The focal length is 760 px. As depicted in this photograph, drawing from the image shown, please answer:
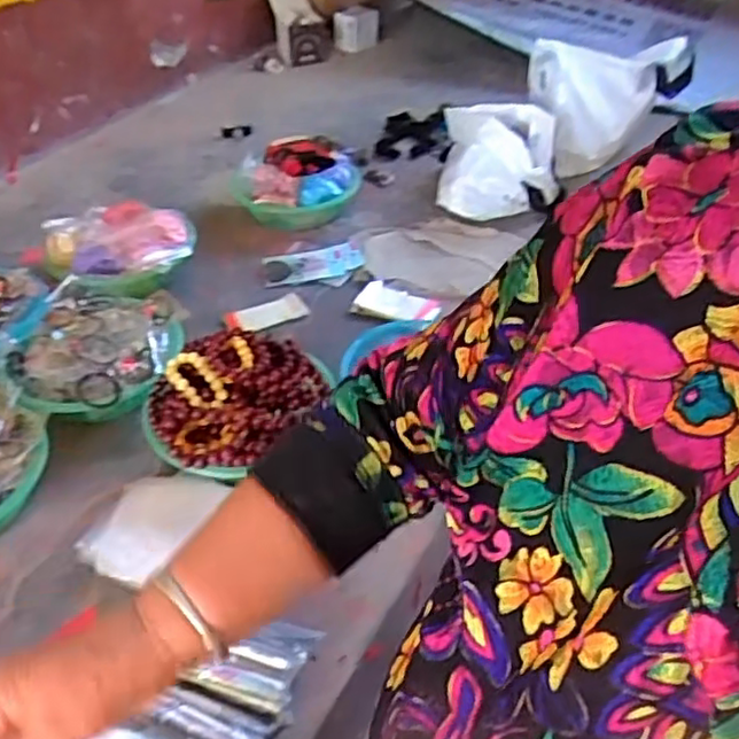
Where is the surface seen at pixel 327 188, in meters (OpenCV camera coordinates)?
(-0.078, -0.337, 1.414)

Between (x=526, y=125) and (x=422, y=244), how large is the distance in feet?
1.058

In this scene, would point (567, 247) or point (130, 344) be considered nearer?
point (567, 247)

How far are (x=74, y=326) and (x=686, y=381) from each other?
0.947 meters

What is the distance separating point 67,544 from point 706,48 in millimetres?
2050

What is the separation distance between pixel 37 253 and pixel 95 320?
1.341ft

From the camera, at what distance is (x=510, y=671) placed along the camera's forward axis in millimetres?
278

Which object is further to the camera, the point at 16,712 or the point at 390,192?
the point at 390,192

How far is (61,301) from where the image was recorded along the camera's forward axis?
3.596 feet

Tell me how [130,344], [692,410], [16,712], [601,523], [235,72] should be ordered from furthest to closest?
[235,72]
[130,344]
[16,712]
[601,523]
[692,410]

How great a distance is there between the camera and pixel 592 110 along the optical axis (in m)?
1.532

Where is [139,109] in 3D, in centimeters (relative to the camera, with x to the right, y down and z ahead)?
(-58.0, -65.6, 191.4)

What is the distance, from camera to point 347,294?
126.9 centimetres

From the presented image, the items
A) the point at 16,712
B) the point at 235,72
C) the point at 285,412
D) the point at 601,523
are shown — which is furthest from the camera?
the point at 235,72

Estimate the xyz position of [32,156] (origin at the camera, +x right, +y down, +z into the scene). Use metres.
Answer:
(-0.755, -0.477, 1.700)

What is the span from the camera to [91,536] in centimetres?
87.2

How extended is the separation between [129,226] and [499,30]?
1435 mm

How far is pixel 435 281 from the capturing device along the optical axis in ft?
4.247

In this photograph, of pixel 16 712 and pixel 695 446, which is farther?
pixel 16 712

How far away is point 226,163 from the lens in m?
1.667

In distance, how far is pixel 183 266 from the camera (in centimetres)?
124.8

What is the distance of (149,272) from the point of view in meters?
1.220

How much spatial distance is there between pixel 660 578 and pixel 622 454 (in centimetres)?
4.5
